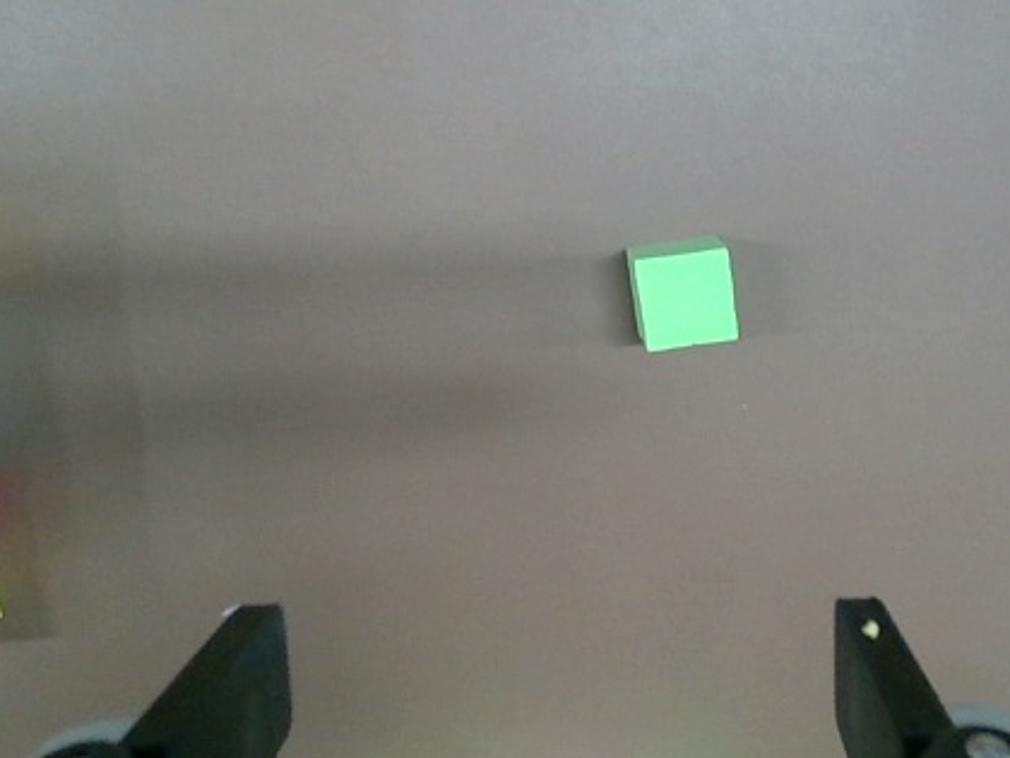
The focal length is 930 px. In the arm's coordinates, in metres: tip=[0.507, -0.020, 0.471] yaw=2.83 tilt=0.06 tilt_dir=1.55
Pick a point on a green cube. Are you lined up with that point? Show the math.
Green cube: pixel (681, 280)
Going straight down, the gripper lands at: (591, 244)
Gap right in the image ≈ 0.056 m
Gap up in the image ≈ -0.015 m
Image right, in the arm's axes = (cos(yaw), sin(yaw)) = (cos(2.83), sin(2.83)) = (-0.952, 0.307)
Image up, in the arm's axes = (-sin(yaw), cos(yaw)) = (-0.307, -0.952)
Move = gap right × image right + gap up × image up = 0.056 × (-0.952, 0.307) + (-0.015) × (-0.307, -0.952) = (-0.049, 0.031) m
Target = tip + move = (0.507, -0.020) + (-0.049, 0.031) = (0.458, 0.011) m
Length of the move = √((-0.049)² + 0.031²) = 0.058 m
Lined up (within 0.02 m)? 0.058 ≥ 0.02, so no
